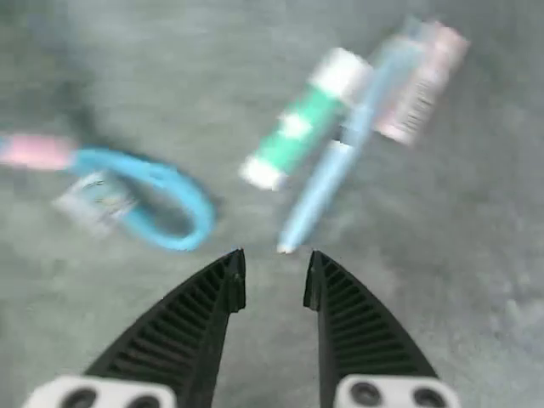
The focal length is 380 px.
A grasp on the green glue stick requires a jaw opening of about 0.03 m.
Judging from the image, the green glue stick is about 0.09 m long.
